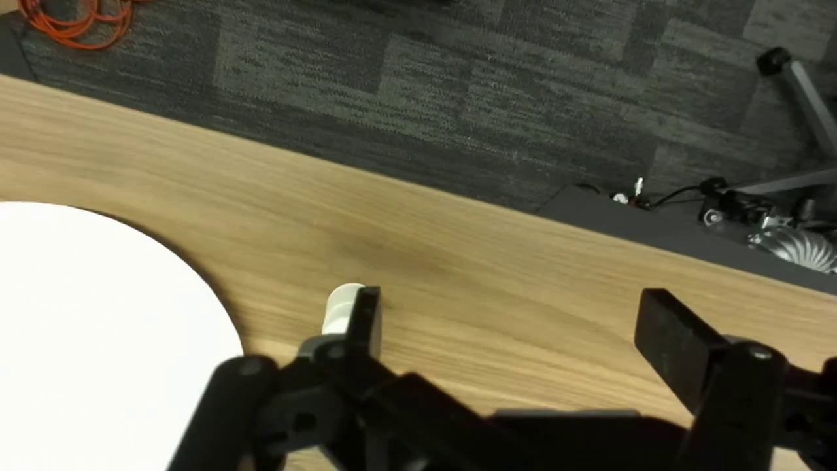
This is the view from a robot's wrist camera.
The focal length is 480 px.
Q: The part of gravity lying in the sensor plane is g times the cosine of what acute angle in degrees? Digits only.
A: 74
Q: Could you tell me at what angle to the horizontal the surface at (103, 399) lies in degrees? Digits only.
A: 2
